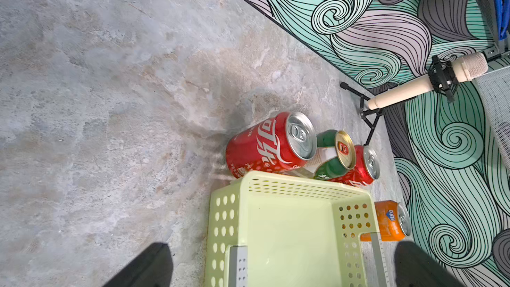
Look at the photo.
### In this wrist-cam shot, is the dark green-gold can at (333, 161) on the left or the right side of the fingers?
right

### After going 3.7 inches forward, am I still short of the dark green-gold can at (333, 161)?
yes

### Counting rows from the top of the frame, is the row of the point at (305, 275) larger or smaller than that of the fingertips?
larger

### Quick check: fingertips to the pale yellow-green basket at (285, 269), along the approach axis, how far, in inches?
5.8

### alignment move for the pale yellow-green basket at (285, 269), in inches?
right 0.2, down 9.5

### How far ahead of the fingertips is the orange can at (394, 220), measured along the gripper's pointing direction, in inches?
8.8

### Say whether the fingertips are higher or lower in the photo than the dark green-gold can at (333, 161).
lower

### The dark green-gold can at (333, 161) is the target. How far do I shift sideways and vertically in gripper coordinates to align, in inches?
right 2.8, down 4.1

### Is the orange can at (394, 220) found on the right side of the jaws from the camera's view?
yes

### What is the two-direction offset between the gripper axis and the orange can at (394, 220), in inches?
right 7.6, down 9.3

